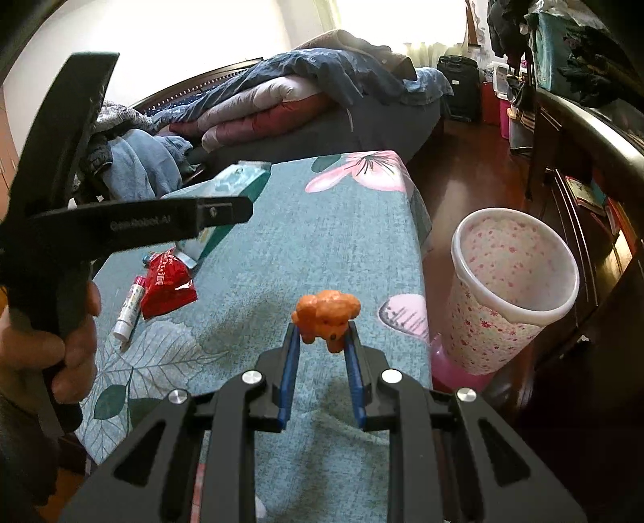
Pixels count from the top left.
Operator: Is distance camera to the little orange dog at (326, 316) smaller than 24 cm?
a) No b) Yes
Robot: b
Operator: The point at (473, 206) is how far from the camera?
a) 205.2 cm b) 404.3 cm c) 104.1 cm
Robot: c
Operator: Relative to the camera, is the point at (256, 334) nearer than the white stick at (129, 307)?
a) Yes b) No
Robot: a
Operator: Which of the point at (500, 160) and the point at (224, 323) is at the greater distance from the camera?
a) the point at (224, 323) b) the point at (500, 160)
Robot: b
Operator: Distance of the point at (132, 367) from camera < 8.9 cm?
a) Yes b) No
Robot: b
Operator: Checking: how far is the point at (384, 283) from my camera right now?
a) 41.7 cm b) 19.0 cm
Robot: b
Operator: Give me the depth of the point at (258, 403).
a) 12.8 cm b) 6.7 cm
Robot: b
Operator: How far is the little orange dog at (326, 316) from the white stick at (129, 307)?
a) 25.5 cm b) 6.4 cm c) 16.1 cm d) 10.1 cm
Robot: a
